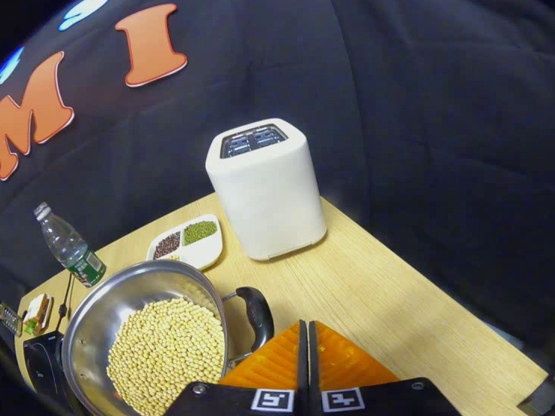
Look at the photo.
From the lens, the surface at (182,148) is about 61 cm away.
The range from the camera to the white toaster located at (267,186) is 27 cm.
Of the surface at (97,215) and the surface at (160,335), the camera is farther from the surface at (97,215).
